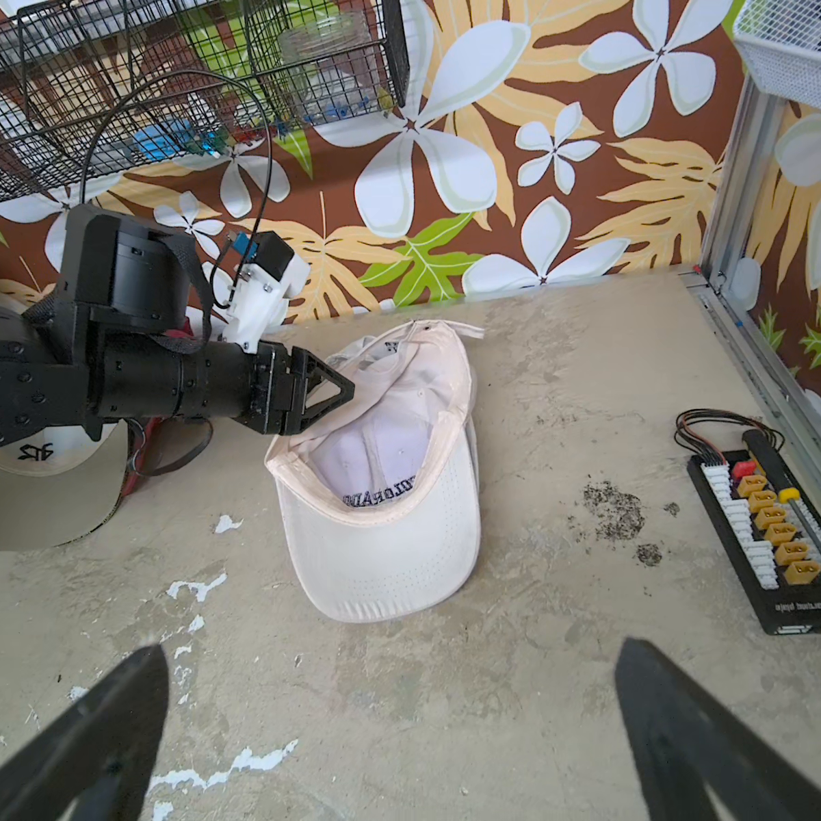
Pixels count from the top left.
how much to nudge the hand left or right for the connector board near (780,540)
Answer in cm. No need to be exact. Digits only. Use signs: + is right. +29
Distance from the jaw tips to the connector board near (780,540) along the approach axis, in cm? No need to be exact. Digits only. 21
